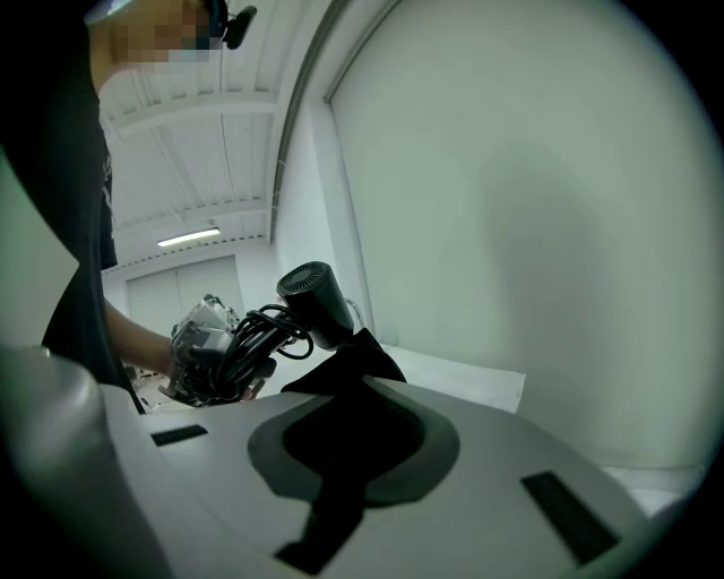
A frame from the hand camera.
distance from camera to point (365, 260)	0.896 m
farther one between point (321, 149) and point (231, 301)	point (231, 301)
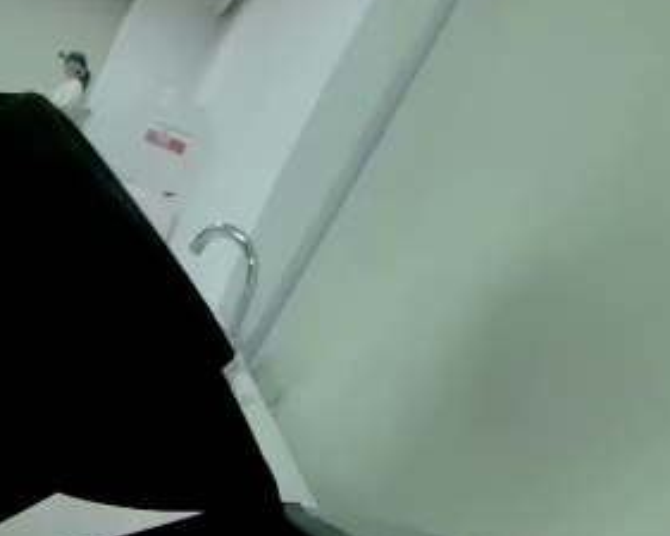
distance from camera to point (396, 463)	0.453 m
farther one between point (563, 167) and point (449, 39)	point (449, 39)
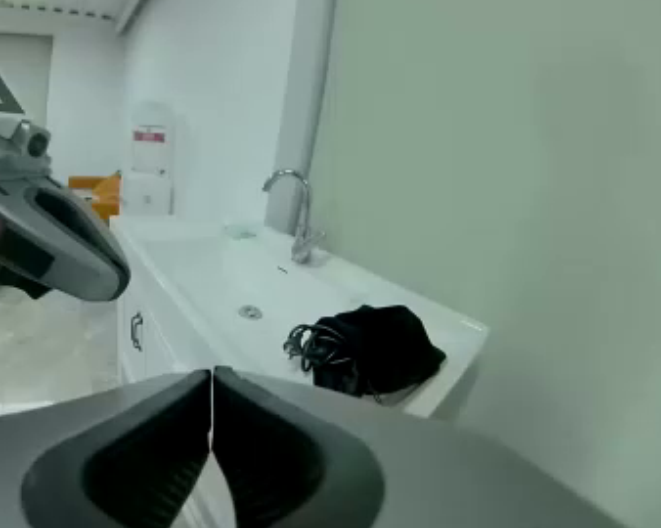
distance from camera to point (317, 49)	0.919 m
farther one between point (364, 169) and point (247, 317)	point (364, 169)
